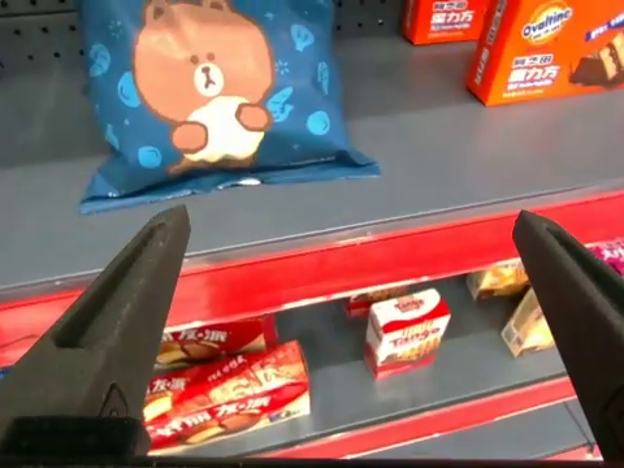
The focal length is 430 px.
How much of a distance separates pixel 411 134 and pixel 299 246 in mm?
157

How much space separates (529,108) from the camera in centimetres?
39.4

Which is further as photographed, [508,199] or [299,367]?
[299,367]

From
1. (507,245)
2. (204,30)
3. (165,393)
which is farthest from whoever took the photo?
(165,393)

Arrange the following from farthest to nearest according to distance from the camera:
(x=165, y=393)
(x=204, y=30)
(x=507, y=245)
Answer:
1. (x=165, y=393)
2. (x=507, y=245)
3. (x=204, y=30)

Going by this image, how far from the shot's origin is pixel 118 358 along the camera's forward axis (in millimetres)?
83

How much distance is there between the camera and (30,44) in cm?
41.9

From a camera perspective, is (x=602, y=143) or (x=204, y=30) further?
(x=602, y=143)

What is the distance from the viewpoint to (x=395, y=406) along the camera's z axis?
629 millimetres

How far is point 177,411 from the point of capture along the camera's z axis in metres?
0.523

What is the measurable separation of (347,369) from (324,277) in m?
0.409

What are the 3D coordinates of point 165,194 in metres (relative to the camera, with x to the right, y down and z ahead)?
(-0.103, -0.028, 0.305)

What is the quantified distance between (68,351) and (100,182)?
24.9cm

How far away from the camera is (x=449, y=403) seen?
0.633 meters

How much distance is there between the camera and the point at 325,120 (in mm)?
296

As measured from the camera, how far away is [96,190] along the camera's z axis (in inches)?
11.79

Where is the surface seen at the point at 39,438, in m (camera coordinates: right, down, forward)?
(-0.039, 0.030, 0.062)

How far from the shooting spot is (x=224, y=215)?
299mm

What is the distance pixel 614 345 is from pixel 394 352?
0.558 meters

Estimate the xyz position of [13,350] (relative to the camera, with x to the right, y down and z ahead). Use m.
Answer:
(-0.184, 0.072, 0.267)

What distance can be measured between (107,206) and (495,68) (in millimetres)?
338

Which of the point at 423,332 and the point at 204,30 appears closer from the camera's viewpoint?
the point at 204,30

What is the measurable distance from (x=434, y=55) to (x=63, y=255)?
412mm
